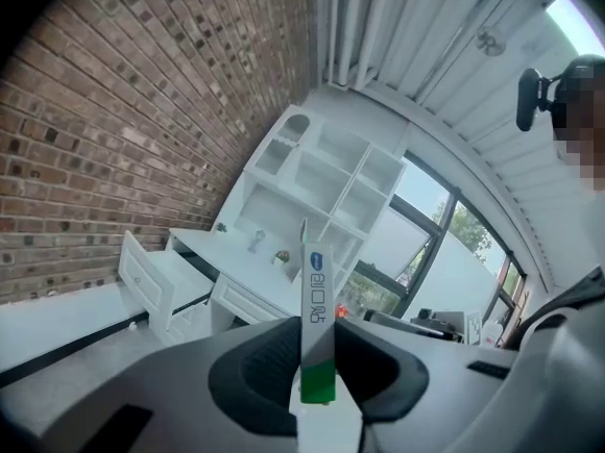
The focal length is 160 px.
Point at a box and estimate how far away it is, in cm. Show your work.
Position in the image: (314, 316)
Endpoints: (301, 322), (333, 322)
Apparent size = 333 - 301 = 32 px
True size ~ 2.0 cm
Depth = focal length * true size / apparent size = 160 * 2.0 / 32 = 10.0 cm
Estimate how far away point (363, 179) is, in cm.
122.0
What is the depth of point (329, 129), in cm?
106.0
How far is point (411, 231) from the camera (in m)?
1.62
